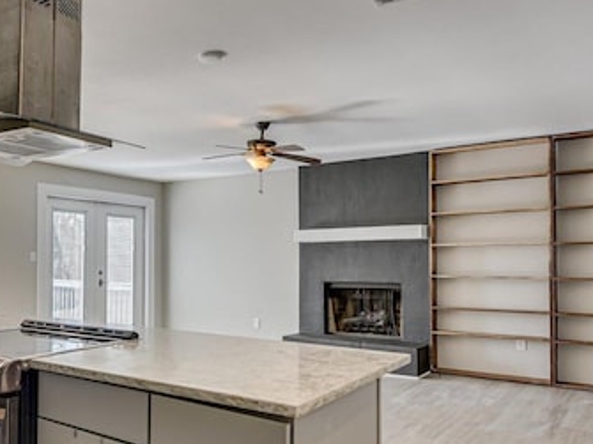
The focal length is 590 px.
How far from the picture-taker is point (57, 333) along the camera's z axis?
255 centimetres

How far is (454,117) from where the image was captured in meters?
5.22

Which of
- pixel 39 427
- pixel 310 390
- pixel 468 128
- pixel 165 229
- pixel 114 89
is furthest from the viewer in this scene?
pixel 165 229

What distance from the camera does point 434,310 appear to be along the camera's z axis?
6633 mm

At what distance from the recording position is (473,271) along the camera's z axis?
21.5ft

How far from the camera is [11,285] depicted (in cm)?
636

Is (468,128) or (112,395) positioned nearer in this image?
(112,395)

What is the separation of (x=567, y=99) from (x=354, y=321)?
3.47 metres

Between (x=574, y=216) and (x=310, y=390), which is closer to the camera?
(x=310, y=390)

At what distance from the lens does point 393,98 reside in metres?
4.54

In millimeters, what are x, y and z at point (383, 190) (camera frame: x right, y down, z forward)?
(947, -354, 6935)

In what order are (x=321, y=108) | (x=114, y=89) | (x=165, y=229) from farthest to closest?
(x=165, y=229) > (x=321, y=108) > (x=114, y=89)

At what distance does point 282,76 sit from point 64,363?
8.40 ft

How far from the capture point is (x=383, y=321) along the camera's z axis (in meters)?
7.03

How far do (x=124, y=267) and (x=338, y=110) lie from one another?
14.9 feet

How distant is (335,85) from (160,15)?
1.61 meters

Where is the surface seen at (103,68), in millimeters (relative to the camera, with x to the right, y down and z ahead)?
(-1199, -958, 3548)

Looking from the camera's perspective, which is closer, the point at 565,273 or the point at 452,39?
the point at 452,39

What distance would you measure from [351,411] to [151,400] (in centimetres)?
64

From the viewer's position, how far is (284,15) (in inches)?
116

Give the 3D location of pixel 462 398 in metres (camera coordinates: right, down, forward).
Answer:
(1.44, 1.57, 5.44)

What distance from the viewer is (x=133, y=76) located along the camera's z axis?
12.3 feet

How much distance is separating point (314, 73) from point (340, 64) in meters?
0.21
